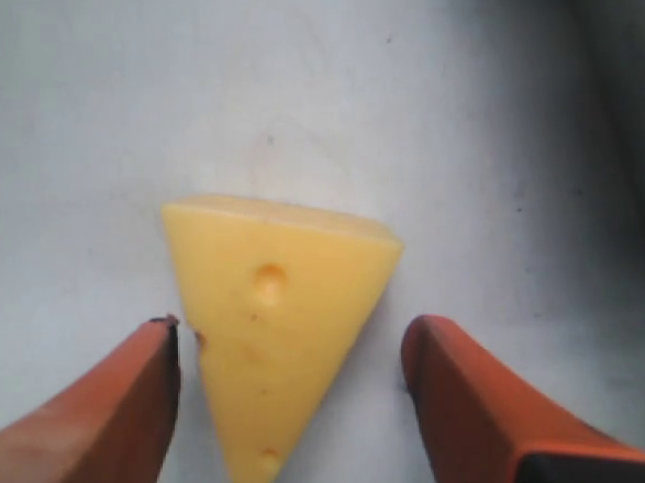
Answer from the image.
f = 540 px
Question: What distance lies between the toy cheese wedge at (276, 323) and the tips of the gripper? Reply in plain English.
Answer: The straight-line distance between the gripper tips and the toy cheese wedge at (276, 323) is 13 mm.

